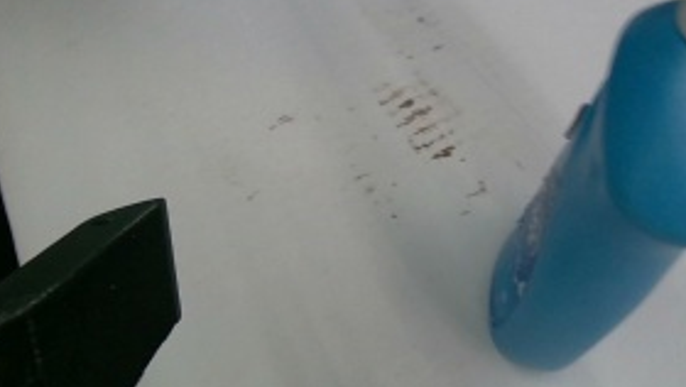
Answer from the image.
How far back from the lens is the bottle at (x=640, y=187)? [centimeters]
Somewhere near 13.9 cm.
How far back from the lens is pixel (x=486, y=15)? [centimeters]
Somewhere near 40.0 cm.
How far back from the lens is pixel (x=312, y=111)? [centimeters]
Somewhere near 34.7 cm.
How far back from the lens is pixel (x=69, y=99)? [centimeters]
Somewhere near 35.4 cm.
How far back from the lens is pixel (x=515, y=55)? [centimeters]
Somewhere near 37.7 cm.
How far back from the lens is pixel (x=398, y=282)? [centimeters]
Somewhere near 28.1 cm.
